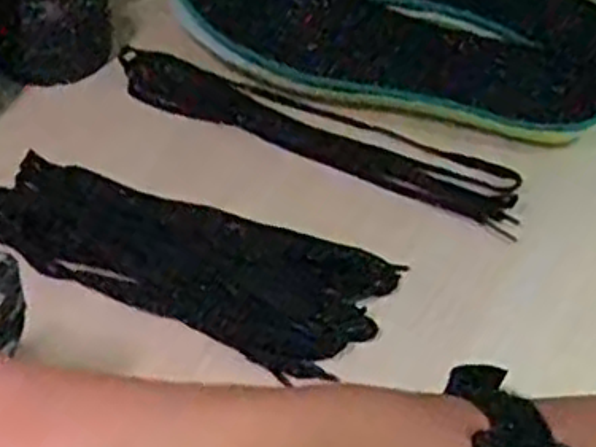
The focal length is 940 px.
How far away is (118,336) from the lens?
42.1cm

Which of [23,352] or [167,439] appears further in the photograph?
[23,352]

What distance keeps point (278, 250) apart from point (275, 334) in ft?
0.155

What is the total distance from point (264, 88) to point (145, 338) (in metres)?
0.183

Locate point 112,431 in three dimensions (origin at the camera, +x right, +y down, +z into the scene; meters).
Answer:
(-0.048, 0.054, 0.244)

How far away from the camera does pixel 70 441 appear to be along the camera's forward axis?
9.40 inches

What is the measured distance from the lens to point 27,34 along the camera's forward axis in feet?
1.684

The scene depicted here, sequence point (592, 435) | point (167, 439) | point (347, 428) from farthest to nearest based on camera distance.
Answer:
point (592, 435), point (347, 428), point (167, 439)

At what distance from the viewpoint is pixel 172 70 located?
1.807 ft

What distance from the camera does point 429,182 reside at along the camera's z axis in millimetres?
497

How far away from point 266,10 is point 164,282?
23.9 centimetres

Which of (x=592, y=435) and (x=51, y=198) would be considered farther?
(x=51, y=198)

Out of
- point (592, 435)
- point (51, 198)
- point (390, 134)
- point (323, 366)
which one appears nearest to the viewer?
point (592, 435)

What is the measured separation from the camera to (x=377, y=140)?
0.522 metres

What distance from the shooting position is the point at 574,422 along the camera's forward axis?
12.86 inches

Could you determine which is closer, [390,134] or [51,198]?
[51,198]

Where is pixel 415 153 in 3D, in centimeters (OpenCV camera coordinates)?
(6.4, -3.8, 51.3)

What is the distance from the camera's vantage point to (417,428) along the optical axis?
28.1 cm

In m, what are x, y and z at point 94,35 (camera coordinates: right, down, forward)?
(-0.117, -0.108, 0.553)

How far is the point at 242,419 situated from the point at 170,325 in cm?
16.9

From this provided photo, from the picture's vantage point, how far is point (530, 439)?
0.293 meters

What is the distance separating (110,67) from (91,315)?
17.8cm

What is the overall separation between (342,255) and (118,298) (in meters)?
0.106
